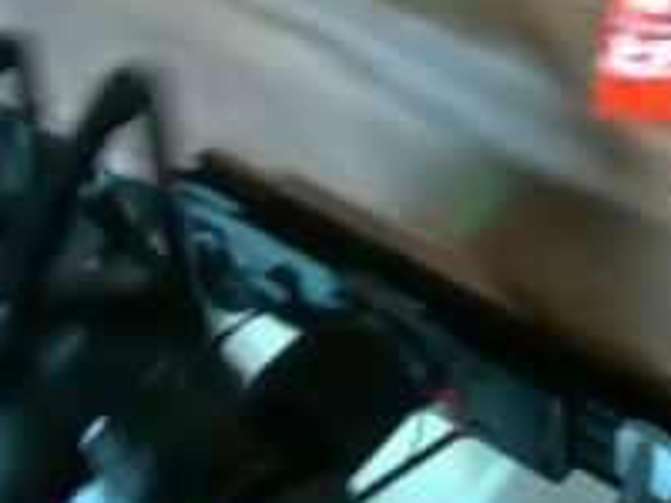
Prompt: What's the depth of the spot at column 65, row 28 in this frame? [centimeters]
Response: The spot at column 65, row 28 is at a depth of 60.9 cm.

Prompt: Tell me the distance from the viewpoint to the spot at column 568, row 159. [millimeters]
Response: The z-distance from the camera to the spot at column 568, row 159 is 379 mm.

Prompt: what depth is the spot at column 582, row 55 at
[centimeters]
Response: The z-distance from the camera to the spot at column 582, row 55 is 34.1 cm.

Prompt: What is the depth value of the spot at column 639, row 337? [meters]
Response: In this image, the depth of the spot at column 639, row 337 is roughly 0.417 m.

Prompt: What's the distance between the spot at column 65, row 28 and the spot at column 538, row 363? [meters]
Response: A string stretched from the spot at column 65, row 28 to the spot at column 538, row 363 would measure 0.317 m.

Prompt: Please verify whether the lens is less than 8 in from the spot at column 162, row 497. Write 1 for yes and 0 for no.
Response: 0

